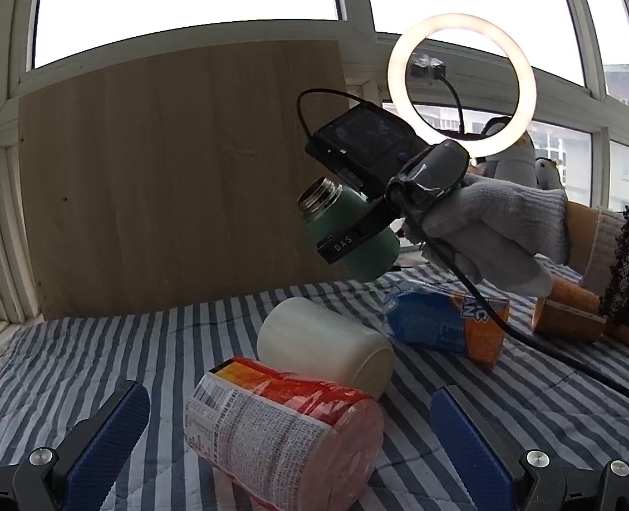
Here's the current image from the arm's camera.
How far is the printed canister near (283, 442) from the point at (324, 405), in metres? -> approximately 0.027 m
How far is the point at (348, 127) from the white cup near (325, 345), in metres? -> approximately 0.182 m
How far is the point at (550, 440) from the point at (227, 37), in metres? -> approximately 0.660 m
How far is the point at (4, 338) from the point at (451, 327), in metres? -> approximately 0.639 m
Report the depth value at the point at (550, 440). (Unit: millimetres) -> approximately 187 mm
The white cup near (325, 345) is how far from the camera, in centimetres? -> approximately 24.5 cm
